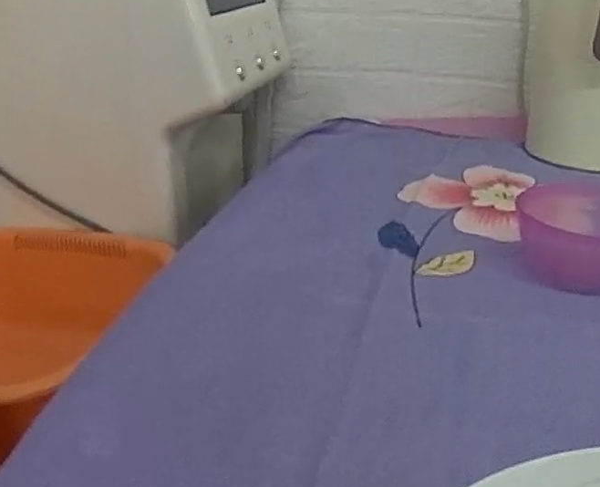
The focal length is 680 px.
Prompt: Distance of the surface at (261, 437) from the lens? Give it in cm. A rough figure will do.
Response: 28 cm, roughly.

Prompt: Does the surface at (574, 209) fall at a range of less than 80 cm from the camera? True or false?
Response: True.

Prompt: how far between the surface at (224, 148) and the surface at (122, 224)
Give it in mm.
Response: About 171 mm apart.

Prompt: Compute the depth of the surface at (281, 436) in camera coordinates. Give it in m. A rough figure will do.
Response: 0.28 m, roughly.

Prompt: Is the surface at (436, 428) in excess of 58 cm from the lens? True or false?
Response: False.

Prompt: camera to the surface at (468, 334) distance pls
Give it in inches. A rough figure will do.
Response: Its depth is about 14 in.

